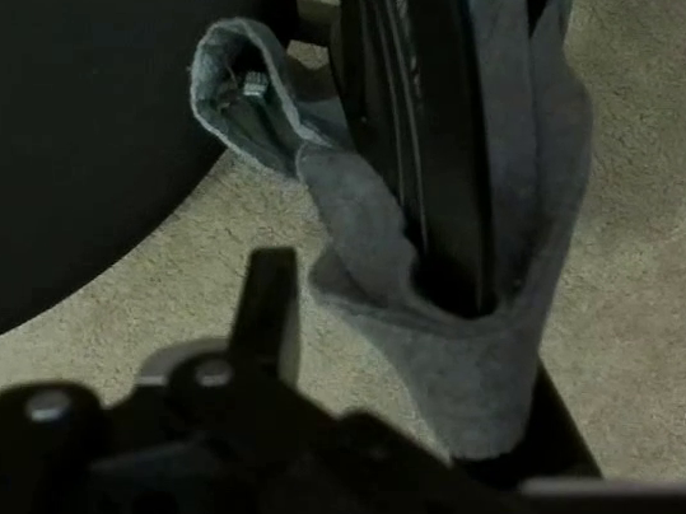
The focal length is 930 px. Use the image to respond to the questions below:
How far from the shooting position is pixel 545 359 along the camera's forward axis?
4.062 feet

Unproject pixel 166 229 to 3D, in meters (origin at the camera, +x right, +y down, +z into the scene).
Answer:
(-0.223, -0.036, 1.190)

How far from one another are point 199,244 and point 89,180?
22.35 inches

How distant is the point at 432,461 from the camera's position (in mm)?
92

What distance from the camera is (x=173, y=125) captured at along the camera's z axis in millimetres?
608

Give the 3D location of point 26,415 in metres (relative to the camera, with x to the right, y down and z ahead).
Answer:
(-0.035, 0.018, 0.107)

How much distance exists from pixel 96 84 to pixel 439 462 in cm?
54.3

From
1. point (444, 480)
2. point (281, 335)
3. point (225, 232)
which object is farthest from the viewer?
point (225, 232)

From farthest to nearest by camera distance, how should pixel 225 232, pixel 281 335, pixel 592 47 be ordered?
1. pixel 225 232
2. pixel 592 47
3. pixel 281 335

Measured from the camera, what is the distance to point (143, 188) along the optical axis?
0.64 metres

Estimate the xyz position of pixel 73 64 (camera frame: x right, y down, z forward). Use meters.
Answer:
(-0.169, -0.121, 0.586)

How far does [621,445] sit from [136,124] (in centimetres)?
92.0

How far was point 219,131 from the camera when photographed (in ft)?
1.42

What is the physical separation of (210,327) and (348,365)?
7.47 inches

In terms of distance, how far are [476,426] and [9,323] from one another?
0.59 meters

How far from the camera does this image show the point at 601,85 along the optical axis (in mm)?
1055

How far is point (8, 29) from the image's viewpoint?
575mm

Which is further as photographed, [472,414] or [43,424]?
[472,414]

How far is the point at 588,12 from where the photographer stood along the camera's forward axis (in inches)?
40.04

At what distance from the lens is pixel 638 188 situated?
3.642ft

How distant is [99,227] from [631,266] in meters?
0.73
